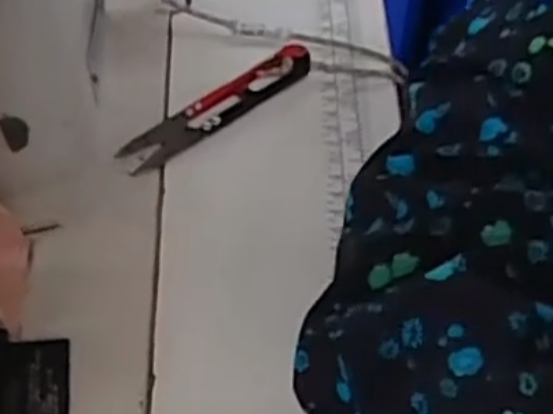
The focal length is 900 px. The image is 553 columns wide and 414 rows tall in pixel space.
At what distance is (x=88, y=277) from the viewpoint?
1.246ft

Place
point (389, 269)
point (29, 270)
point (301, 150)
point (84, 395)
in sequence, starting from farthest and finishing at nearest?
1. point (301, 150)
2. point (29, 270)
3. point (84, 395)
4. point (389, 269)

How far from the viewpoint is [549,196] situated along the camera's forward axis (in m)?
0.30

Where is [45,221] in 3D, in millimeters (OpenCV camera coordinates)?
(-102, 6, 388)

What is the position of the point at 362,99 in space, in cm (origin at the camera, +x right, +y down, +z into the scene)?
(4.1, -5.2, 44.1)

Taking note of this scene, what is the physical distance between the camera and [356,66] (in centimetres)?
45.0

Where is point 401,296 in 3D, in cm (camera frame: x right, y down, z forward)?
(3.9, 2.8, 28.5)

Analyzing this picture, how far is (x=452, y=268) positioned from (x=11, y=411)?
0.558 ft

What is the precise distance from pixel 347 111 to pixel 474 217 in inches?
5.85

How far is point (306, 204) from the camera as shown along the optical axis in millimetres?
399

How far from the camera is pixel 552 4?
34.4cm

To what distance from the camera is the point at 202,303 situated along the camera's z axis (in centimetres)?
36.7

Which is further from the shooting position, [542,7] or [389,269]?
[542,7]

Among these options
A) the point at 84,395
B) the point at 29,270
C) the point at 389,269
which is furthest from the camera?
the point at 29,270

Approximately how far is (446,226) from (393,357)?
5.2 cm

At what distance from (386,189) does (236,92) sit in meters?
0.13

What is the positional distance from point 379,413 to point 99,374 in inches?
4.93

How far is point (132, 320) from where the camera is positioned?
36.5 cm

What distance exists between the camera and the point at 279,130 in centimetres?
42.9

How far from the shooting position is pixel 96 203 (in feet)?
1.31

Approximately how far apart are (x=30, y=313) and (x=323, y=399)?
13.7 centimetres

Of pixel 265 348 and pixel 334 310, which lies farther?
pixel 265 348
